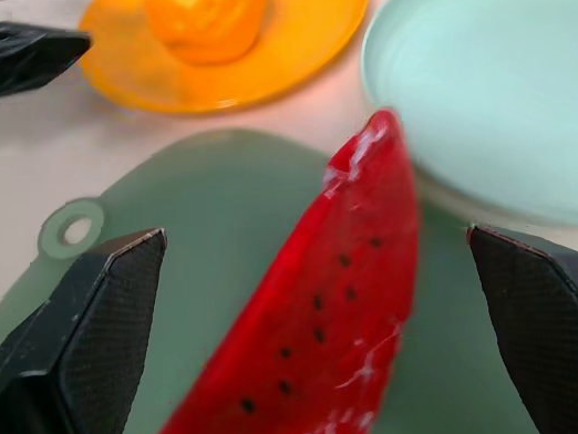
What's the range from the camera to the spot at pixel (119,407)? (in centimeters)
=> 7.2 centimeters
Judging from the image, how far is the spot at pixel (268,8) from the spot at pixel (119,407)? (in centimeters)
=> 28.4 centimeters
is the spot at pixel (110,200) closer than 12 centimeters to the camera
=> No
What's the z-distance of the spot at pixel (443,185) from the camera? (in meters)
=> 0.205 meters
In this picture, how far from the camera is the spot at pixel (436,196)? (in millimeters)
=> 202 millimeters
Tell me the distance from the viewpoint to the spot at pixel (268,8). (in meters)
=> 0.295 meters
